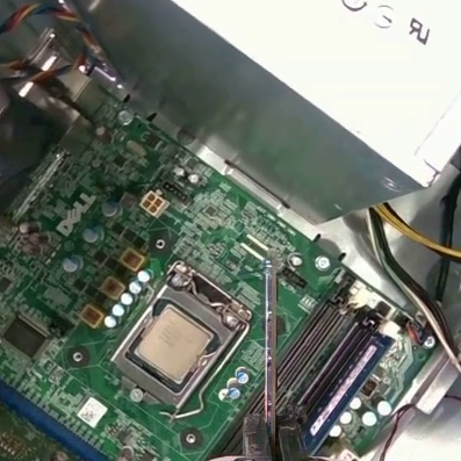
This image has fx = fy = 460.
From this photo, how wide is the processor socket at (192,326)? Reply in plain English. Measured across, the processor socket at (192,326) comes to 0.049 m.
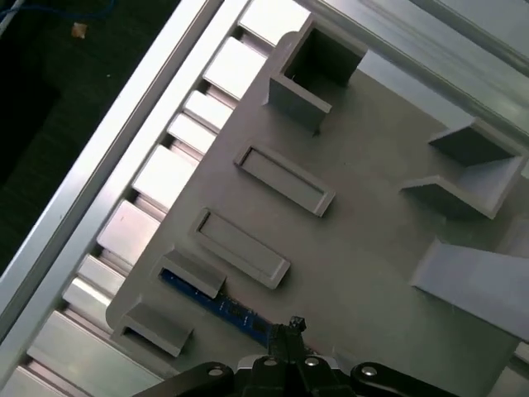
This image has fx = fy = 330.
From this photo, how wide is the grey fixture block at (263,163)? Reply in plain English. Measured across, the grey fixture block at (263,163) comes to 0.018 m.
